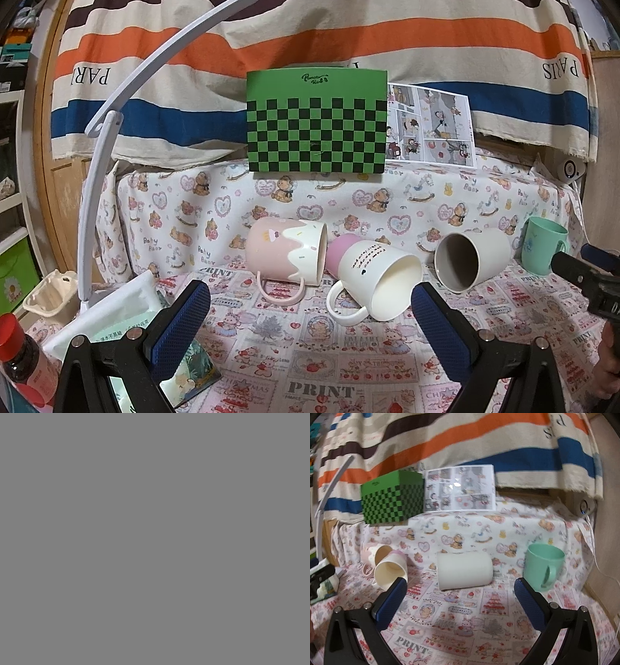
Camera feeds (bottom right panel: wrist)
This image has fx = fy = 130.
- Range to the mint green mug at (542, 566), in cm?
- It's 20.4 centimeters away.
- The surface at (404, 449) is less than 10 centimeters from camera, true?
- No.
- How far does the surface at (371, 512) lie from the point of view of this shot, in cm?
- It's about 29.3 centimeters away.
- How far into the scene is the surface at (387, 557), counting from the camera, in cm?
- The depth is 24.1 centimeters.
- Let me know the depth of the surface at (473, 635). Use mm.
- I'd say 151 millimeters.
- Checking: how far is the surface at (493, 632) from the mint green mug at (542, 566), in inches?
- I get 5.8 inches.
